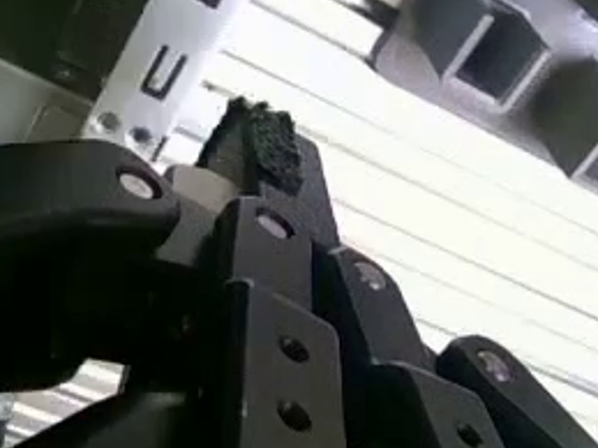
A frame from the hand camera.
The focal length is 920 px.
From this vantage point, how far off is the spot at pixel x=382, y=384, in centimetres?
10.1 centimetres.

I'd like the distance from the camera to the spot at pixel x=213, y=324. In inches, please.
3.9 inches.

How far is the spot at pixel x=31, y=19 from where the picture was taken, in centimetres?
21.2 centimetres.

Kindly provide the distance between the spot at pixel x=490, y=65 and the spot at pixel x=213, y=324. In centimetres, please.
26.6 centimetres.

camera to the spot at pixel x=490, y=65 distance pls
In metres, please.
0.343 metres.

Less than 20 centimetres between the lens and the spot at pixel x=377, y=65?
No.

